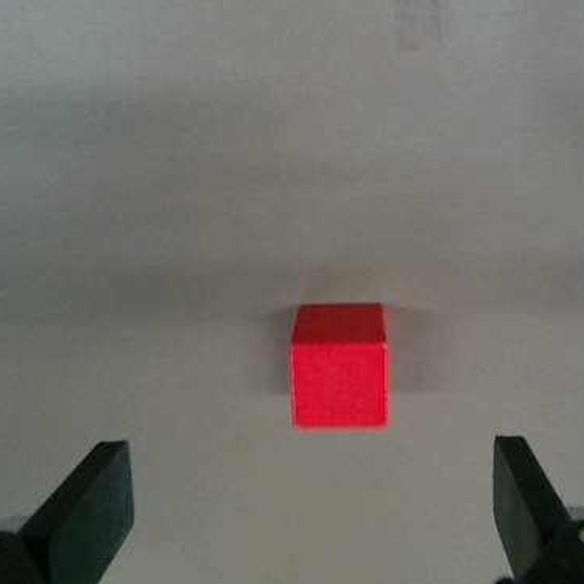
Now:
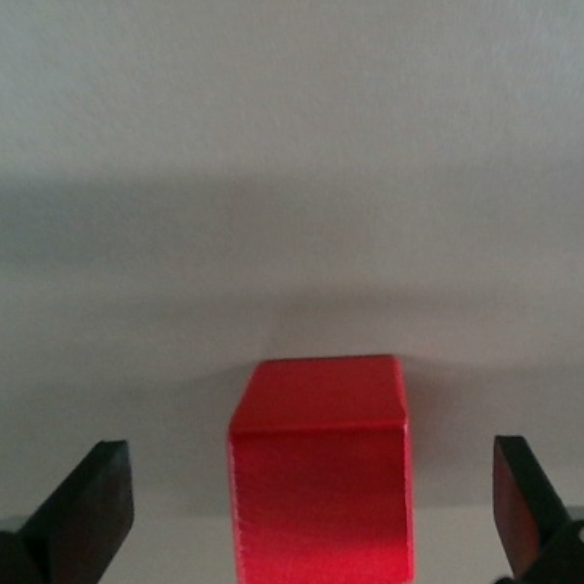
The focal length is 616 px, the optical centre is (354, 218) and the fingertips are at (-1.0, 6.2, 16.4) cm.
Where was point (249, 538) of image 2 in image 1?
[300, 401]
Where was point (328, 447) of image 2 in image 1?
[344, 356]
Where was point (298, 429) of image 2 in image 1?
[327, 345]
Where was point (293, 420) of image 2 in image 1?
[324, 340]
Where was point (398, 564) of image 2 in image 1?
[379, 417]
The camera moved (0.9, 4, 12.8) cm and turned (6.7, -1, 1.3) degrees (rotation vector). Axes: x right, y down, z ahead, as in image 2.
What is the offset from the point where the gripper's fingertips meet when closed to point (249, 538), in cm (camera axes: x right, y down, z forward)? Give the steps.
Match in image 1: (300, 401)
Lens distortion: small
Corrected for the turn = (300, 401) rotated by (-6.7, 1, -1.3) degrees = (314, 483)
Disparity in x = 314 - 249 = 65 px
Pixels from centre = 314 - 354 = -40 px
Depth = (focal length * move right - pixels from centre * move ahead) / disparity = (616 * 0.9 - (-40) * 12.8) / 65 = (554.4 - (-512)) / 65 = 1066.4 / 65 = 16.4 cm
Right of the camera ~ -2.9 cm
Down from the camera ~ 8.6 cm
Offset = (right, down, depth) - fingertips = (-2.9, 8.6, 16.4) - (-1.0, 6.2, 16.4) = (-1.9, 2.4, 0.0) cm
If I closed now, would that point be between the fingertips? no
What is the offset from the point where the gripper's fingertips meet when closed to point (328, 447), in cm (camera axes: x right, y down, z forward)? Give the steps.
Match in image 1: (344, 356)
Lens distortion: small
Corrected for the turn = (344, 356) rotated by (-6.7, 1, -1.3) degrees = (359, 434)
Disparity in x = 359 - 328 = 31 px
Pixels from centre = 359 - 354 = 5 px
Depth = (focal length * move right - pixels from centre * move ahead) / disparity = (616 * 0.9 - 5 * 12.8) / 31 = (554.4 - 64) / 31 = 490.4 / 31 = 15.8 cm
Right of the camera = (x - centre x) * depth / focal length = (328 - 354) * 15.8 / 616 = -0.7 cm
Down from the camera = (y - centre y) * depth / focal length = (447 - 218) * 15.8 / 616 = 5.9 cm
Offset = (right, down, depth) - fingertips = (-0.7, 5.9, 15.8) - (-1.0, 6.2, 16.4) = (0.3, -0.3, -0.6) cm
If I closed now, would that point be between the fingertips? yes
